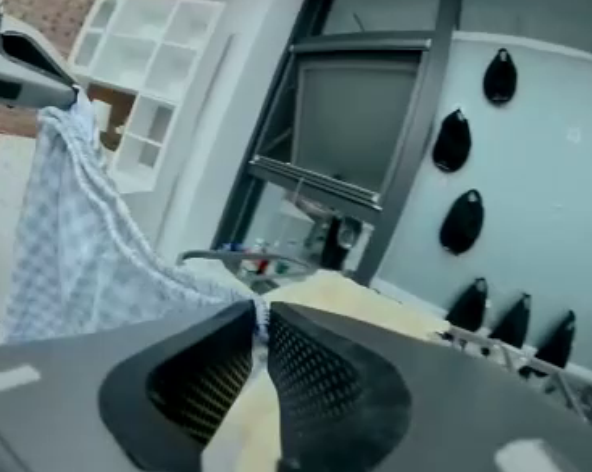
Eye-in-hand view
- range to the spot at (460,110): 865 mm.
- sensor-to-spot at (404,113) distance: 1066 mm.
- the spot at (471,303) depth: 850 mm.
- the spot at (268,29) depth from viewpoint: 1096 mm.
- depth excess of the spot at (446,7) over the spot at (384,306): 136 mm.
